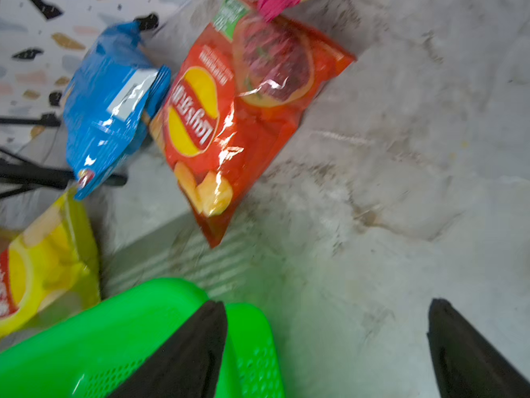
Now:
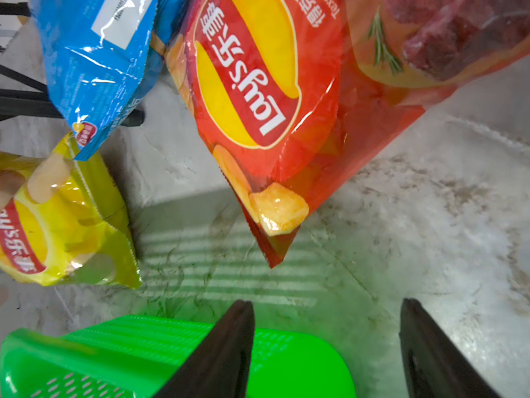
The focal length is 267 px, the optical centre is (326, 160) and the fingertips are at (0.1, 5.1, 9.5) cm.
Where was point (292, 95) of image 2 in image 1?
[215, 116]
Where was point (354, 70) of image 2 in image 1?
[241, 100]
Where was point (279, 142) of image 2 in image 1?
[210, 144]
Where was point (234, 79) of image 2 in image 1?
[188, 119]
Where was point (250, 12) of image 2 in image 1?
[196, 84]
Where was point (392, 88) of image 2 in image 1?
[262, 107]
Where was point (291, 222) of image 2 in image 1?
[221, 203]
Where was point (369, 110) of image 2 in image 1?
[254, 121]
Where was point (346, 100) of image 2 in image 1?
[240, 115]
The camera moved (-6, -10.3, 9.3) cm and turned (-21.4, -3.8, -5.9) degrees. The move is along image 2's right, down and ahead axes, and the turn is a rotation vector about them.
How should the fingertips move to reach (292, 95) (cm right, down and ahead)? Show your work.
Same point in image 1: (215, 116)
Lens distortion: small
Without the rotation = (215, 116) rotated by (21.4, 3.8, 5.9) degrees = (231, -8)
Shift in y = -8 - 95 = -103 px
Pixels from centre = -8 - 160 = -168 px
Depth = (focal length × move down - pixels from centre × move ahead) / shift = (267 × (-10.3) - (-168) × 9.3) / (-103) = (-2750.1 - (-1562.4)) / (-103) = -1187.7 / (-103) = 11.5 cm
Right of the camera ≈ -1.5 cm
Down from the camera ≈ -2.6 cm
Offset = (right, down, depth) - fingertips = (-1.5, -2.6, 11.5) - (0.1, 5.1, 9.5) = (-1.6, -7.7, 2.0) cm
Between the fingers? no
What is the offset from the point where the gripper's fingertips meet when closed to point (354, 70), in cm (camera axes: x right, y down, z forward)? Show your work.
Same point in image 1: (241, 100)
Lens distortion: small
Without the rotation = (241, 100) rotated by (21.4, 3.8, 5.9) degrees = (260, -27)
Shift in y = -27 - 70 = -97 px
Pixels from centre = -27 - 160 = -187 px
Depth = (focal length × move down - pixels from centre × move ahead) / shift = (267 × (-10.3) - (-187) × 9.3) / (-97) = (-2750.1 - (-1739.1)) / (-97) = -1011 / (-97) = 10.4 cm
Right of the camera ≈ 1.1 cm
Down from the camera ≈ -3.3 cm
Offset = (right, down, depth) - fingertips = (1.1, -3.3, 10.4) - (0.1, 5.1, 9.5) = (1.0, -8.4, 0.9) cm
Between the fingers? no
